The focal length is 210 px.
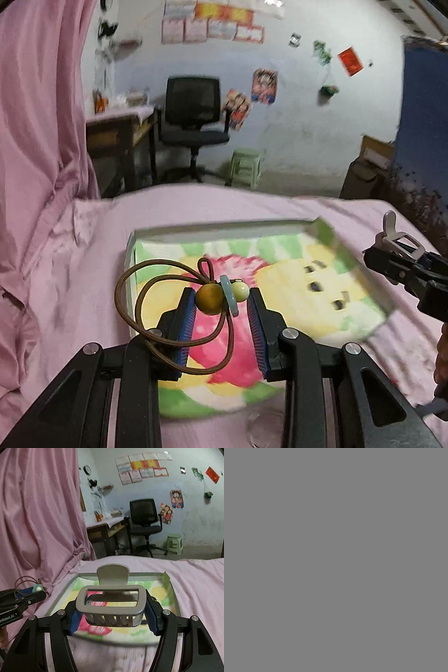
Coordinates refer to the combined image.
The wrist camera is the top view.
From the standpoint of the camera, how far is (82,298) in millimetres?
217

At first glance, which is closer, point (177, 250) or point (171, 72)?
point (177, 250)

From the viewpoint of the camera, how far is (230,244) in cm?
34.3

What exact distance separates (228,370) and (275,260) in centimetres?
19.4

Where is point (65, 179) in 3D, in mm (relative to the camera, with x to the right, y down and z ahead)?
(-585, -178, 616)

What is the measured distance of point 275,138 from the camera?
207.2cm

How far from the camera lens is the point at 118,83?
4.632 ft

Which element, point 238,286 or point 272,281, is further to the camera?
point 272,281

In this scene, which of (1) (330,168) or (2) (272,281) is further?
(1) (330,168)

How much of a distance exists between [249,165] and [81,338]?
1884 mm

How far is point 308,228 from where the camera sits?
1.338 feet

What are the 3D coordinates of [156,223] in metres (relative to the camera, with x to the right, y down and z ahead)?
(-0.129, -0.003, 0.392)

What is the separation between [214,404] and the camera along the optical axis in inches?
4.78

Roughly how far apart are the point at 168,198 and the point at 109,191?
3.872 feet

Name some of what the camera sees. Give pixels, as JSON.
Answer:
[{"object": "shallow tray", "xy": [356, 255]}, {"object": "blue panel", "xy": [445, 138]}, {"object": "brown elastic hair tie", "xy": [142, 303]}]

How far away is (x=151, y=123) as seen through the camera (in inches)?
54.24

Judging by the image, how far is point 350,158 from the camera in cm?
234.6

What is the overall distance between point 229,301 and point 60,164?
0.82m
